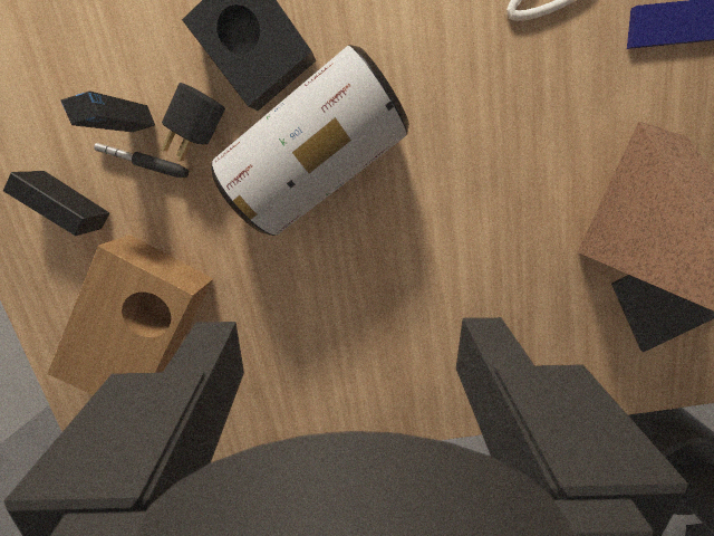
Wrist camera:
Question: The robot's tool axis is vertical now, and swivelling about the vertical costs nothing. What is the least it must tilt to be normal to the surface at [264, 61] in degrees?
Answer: 0°

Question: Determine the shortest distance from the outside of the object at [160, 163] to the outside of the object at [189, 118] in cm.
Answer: 0.8 centimeters

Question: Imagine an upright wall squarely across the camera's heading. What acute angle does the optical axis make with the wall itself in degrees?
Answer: 16°

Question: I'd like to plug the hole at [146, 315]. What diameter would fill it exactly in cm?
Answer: 3.7 centimeters

